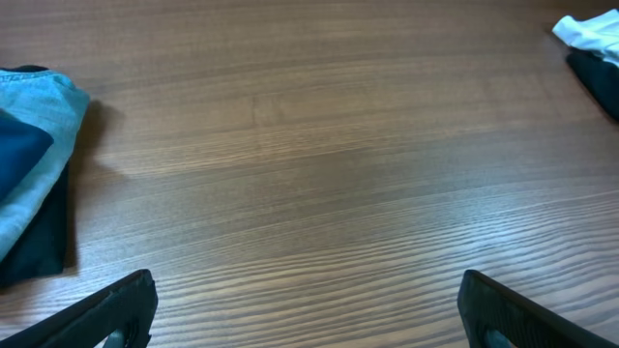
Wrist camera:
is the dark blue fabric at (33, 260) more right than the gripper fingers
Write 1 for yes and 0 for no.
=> 0
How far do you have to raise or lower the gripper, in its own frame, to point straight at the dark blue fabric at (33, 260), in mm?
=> 131 down
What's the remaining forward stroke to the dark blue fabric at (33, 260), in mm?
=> 158
